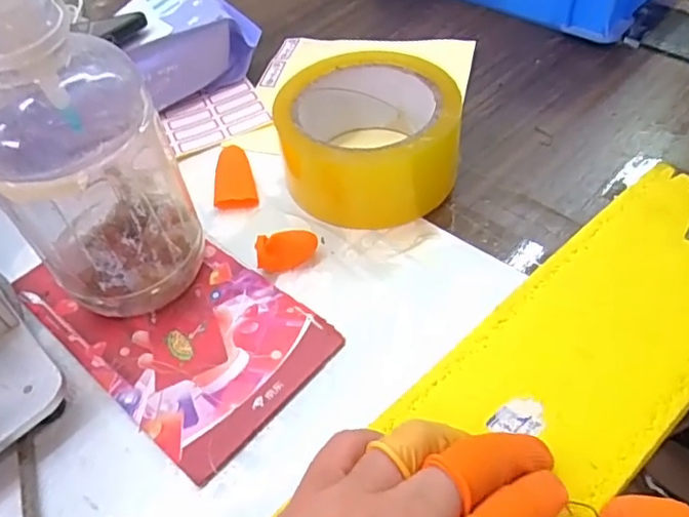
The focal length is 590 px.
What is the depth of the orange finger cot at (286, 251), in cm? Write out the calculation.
Edge pixels: (256, 256), (317, 245)
Actual span ≈ 3.3 cm
Span in pixels = √((317 − 256)² + (256 − 245)²) = 62 px
Depth = focal length × actual span / span in pixels = 590 × 3.3 / 62 = 31.4 cm
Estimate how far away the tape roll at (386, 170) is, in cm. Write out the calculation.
Edge pixels: (273, 122), (462, 122)
Actual span ≈ 11.1 cm
Span in pixels = 462 − 273 = 189 px
Depth = focal length × actual span / span in pixels = 590 × 11.1 / 189 = 34.7 cm
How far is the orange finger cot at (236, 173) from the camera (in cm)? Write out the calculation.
Edge pixels: (236, 145), (236, 209)
Actual span ≈ 3.9 cm
Span in pixels = 209 − 145 = 64 px
Depth = focal length × actual span / span in pixels = 590 × 3.9 / 64 = 36.0 cm
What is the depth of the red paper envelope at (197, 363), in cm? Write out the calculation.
Edge pixels: (35, 266), (229, 460)
Actual span ≈ 14.1 cm
Span in pixels = √((229 − 35)² + (460 − 266)²) = 274 px
Depth = focal length × actual span / span in pixels = 590 × 14.1 / 274 = 30.4 cm
